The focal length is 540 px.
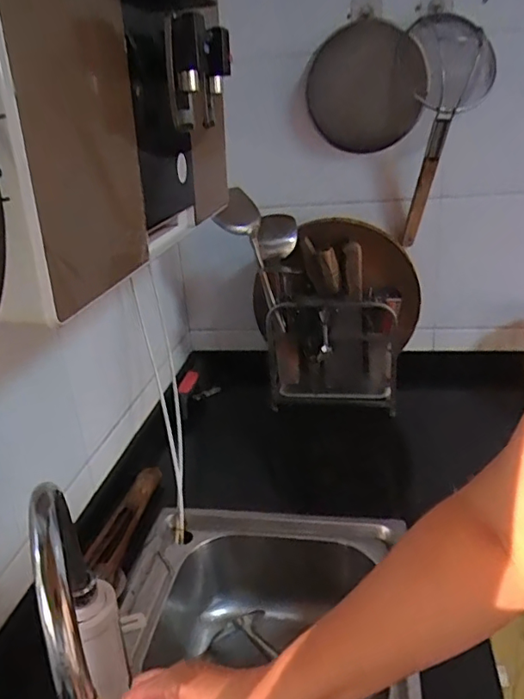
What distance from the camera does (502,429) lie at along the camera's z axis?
1.297 m

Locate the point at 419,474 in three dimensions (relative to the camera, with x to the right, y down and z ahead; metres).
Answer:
(0.378, 0.301, 1.317)

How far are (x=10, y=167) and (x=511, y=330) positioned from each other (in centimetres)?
111.8

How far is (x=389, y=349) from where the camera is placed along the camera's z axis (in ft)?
3.548

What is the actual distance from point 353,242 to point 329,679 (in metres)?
0.789

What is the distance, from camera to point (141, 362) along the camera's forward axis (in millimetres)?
1034

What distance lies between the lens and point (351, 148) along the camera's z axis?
3.528ft

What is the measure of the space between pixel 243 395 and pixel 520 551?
908mm

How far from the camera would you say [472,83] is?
3.211 ft

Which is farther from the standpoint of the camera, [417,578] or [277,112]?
[277,112]

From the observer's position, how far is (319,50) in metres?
1.031

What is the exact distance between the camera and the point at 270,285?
1074 mm

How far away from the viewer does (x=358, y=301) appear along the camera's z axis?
3.435ft

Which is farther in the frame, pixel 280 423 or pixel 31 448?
pixel 280 423

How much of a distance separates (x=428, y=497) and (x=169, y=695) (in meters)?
1.018

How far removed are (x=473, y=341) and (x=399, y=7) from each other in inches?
27.08

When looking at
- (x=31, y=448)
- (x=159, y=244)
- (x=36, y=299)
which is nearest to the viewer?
(x=36, y=299)

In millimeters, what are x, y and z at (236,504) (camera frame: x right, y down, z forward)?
(-61, 360, 1264)

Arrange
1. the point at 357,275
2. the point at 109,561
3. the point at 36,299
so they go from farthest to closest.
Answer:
1. the point at 357,275
2. the point at 109,561
3. the point at 36,299

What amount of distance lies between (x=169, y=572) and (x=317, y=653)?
18.13 inches

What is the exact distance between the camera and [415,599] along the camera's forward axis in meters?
0.401

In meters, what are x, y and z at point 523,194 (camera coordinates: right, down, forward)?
(0.529, -0.314, 1.108)

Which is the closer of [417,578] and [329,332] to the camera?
[417,578]
